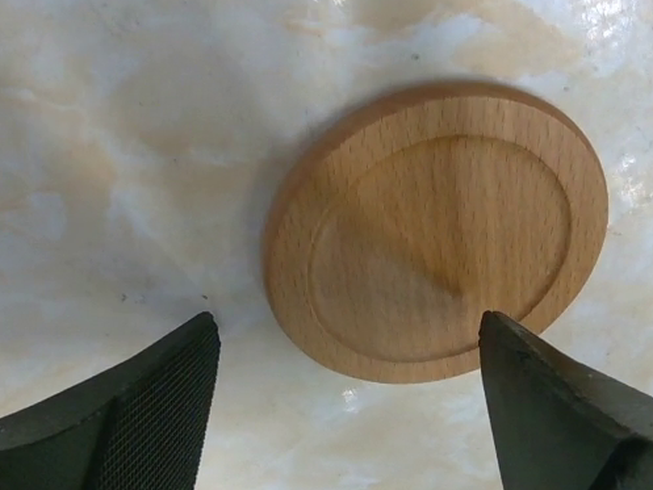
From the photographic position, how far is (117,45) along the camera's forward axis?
110mm

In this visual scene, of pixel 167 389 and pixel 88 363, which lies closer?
pixel 167 389

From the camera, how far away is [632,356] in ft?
0.618

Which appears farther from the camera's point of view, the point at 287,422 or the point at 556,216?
the point at 287,422

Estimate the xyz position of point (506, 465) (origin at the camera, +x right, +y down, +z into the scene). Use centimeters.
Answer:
(4.0, 4.9, 12.2)

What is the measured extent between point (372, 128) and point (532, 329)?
82mm

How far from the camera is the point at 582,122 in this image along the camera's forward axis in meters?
0.134

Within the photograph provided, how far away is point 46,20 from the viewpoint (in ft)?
0.348

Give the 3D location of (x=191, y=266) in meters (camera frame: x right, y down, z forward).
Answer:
(-0.033, 0.005, 0.142)

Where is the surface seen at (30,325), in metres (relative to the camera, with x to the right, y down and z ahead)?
(-0.074, 0.020, 0.145)

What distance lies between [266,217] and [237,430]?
79 millimetres

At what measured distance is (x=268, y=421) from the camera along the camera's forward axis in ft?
0.585

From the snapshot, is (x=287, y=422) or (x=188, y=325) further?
(x=287, y=422)

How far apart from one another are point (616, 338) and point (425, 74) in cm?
11.7

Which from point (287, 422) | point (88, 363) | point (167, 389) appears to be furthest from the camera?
point (287, 422)

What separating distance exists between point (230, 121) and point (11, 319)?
0.076 m

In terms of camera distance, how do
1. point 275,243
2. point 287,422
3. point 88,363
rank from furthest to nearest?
point 287,422 → point 88,363 → point 275,243

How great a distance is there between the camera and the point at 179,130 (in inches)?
4.79

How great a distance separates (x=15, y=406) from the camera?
159 mm

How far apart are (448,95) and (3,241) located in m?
0.104

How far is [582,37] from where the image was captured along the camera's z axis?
12.2 cm

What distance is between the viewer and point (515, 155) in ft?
0.427

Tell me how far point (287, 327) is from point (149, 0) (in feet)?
0.270
